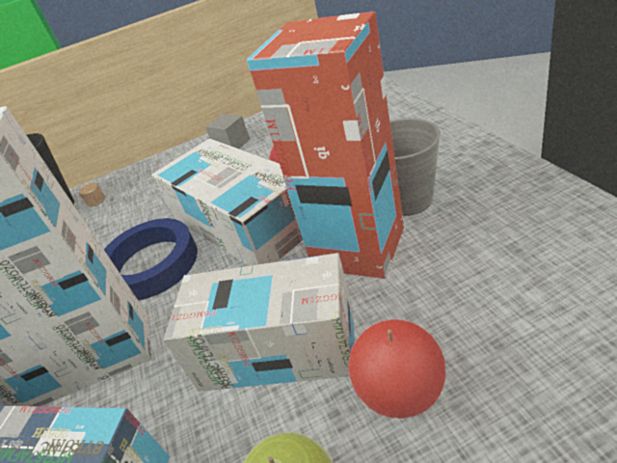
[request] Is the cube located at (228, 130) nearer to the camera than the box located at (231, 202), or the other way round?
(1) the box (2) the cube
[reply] (1)
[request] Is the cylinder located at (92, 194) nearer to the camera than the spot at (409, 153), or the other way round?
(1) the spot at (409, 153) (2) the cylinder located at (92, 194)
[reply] (1)
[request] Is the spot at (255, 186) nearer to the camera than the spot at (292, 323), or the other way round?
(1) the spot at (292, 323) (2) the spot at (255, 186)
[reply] (1)
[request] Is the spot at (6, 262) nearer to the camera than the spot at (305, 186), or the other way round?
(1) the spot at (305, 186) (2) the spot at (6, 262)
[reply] (2)
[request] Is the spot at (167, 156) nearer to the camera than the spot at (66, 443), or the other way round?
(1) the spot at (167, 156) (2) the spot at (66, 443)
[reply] (2)
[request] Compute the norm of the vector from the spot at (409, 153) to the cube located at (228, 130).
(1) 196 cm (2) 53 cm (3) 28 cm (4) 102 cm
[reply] (3)
